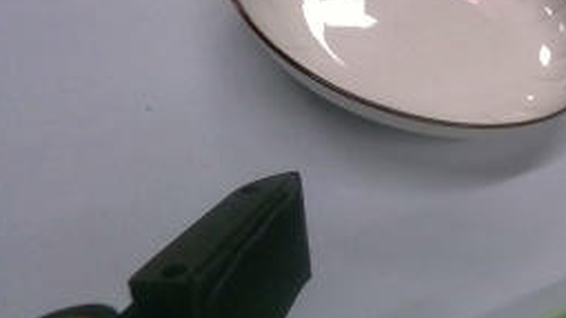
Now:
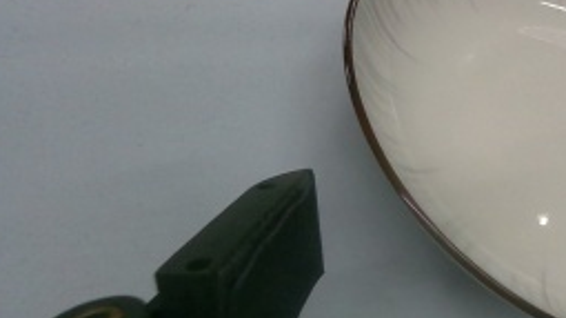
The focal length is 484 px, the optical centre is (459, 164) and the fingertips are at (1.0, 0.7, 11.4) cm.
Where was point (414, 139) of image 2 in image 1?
[289, 30]
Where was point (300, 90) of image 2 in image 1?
[199, 11]
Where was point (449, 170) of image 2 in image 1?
[319, 48]
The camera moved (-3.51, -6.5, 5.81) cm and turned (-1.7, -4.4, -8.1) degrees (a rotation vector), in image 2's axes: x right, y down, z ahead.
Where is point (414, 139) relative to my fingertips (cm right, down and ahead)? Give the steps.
In image 1: (289, 30)
Lens distortion: small
With the camera's turn undone = (289, 30) rotated by (1.7, 4.4, 8.1) degrees = (349, -2)
Parallax in y = -2 - 139 = -141 px
Pixels from centre = -2 - 164 = -166 px
Depth = (focal length * move down - pixels from centre * move ahead) / parallax = (484 * (-6.5) - (-166) * 5.81) / (-141) = (-3146 - (-964.46)) / (-141) = -2181.54 / (-141) = 15.5 cm
Right of the camera = (x - centre x) * depth / focal length = (414 - 459) * 15.5 / 484 = -1.4 cm
Down from the camera = (y - centre y) * depth / focal length = (139 - 164) * 15.5 / 484 = -0.8 cm
From the fingertips = (right, down, depth) - fingertips = (-1.4, -0.8, 15.5) - (1.0, 0.7, 11.4) = (-2.4, -1.5, 4.1) cm
Would the fingertips close on that exact spot? no
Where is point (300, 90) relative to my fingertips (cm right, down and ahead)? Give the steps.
In image 1: (199, 11)
Lens distortion: small
With the camera's turn undone = (199, 11) rotated by (1.7, 4.4, 8.1) degrees = (267, -31)
Parallax in y = -31 - 90 = -121 px
Pixels from centre = -31 - 164 = -195 px
Depth = (focal length * move down - pixels from centre * move ahead) / parallax = (484 * (-6.5) - (-195) * 5.81) / (-121) = (-3146 - (-1132.95)) / (-121) = -2013.05 / (-121) = 16.6 cm
Right of the camera = (x - centre x) * depth / focal length = (300 - 459) * 16.6 / 484 = -5.5 cm
Down from the camera = (y - centre y) * depth / focal length = (90 - 164) * 16.6 / 484 = -2.5 cm
From the fingertips = (right, down, depth) - fingertips = (-5.5, -2.5, 16.6) - (1.0, 0.7, 11.4) = (-6.5, -3.2, 5.2) cm
Would the fingertips close on that exact spot? no
